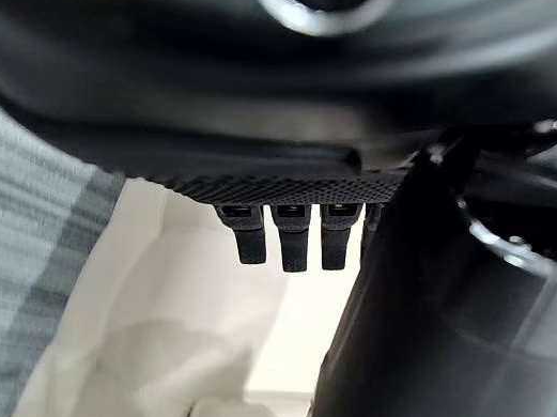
(1) Camera-to-point <191, 372> range? (Unit: cm)
Solution: 38.1
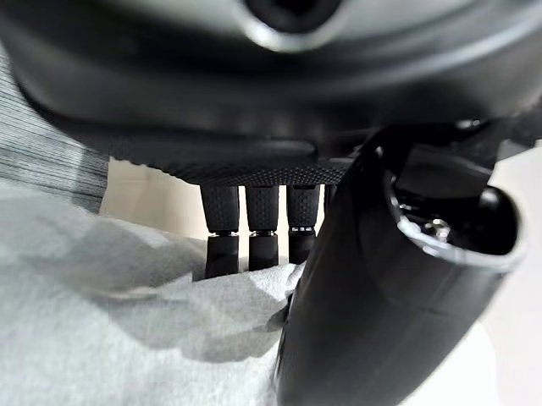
(2) Camera-to-point <411, 187> range? (Unit: cm)
Solution: 6.5
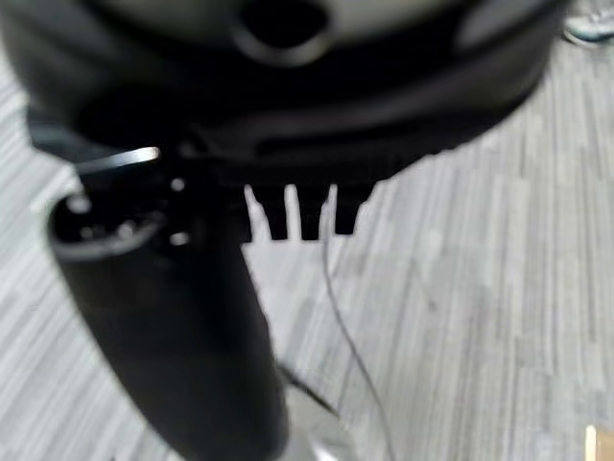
(3) Camera-to-point <289, 166> range? (Unit: cm)
Solution: 6.4
